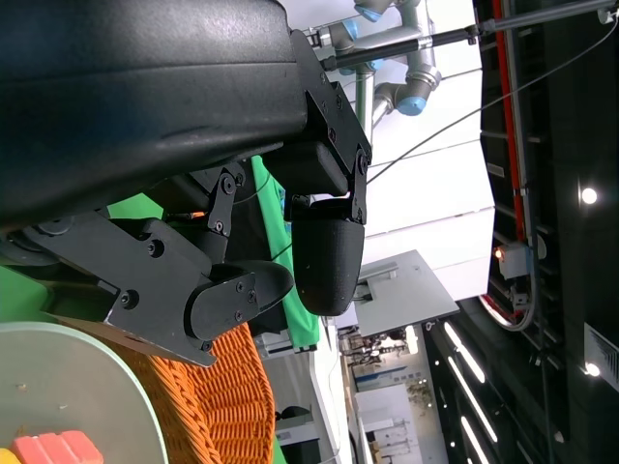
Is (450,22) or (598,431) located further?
(598,431)

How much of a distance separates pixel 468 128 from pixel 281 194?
137.2 centimetres

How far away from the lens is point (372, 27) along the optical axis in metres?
1.544

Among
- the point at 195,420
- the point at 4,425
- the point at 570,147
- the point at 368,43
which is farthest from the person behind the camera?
the point at 570,147

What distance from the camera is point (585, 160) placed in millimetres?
2964

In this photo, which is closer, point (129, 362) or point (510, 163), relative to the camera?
point (129, 362)

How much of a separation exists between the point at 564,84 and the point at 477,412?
401.1 cm

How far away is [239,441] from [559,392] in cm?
505.5

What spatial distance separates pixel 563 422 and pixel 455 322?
1.595 metres

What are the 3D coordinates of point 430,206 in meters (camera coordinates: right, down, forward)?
(0.618, -0.144, 2.033)

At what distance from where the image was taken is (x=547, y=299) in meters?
4.036

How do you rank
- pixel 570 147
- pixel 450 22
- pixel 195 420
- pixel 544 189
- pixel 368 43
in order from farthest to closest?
pixel 544 189, pixel 570 147, pixel 450 22, pixel 368 43, pixel 195 420

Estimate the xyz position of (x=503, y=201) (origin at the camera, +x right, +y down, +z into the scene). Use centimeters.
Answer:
(211.9, -35.6, 424.3)

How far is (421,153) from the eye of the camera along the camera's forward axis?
6.595ft

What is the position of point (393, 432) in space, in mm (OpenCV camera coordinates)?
(985, 2565, 4798)

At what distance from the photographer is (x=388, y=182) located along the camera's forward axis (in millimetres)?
2029

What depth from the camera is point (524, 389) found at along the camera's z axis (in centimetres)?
449.8

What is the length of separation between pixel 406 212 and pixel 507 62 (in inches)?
93.57

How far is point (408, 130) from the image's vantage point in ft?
6.365

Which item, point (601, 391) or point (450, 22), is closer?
point (450, 22)

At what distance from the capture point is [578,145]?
296.8 cm

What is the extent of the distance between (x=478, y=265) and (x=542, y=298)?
92.53 inches

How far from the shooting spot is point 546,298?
403.6cm
